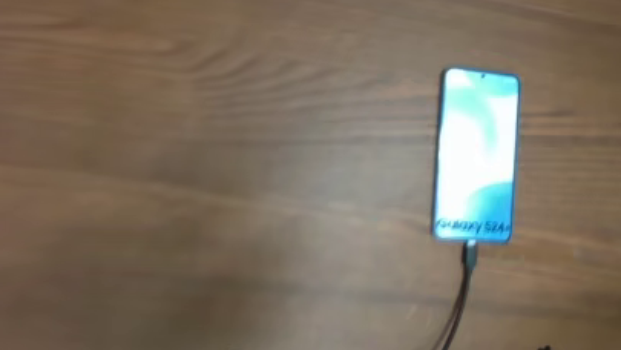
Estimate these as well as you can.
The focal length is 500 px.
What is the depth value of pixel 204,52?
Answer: 445 mm
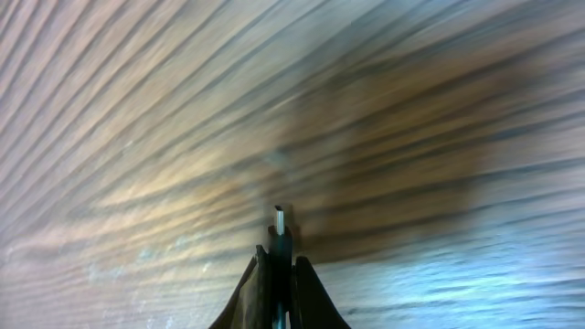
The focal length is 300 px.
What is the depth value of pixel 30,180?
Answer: 142 mm
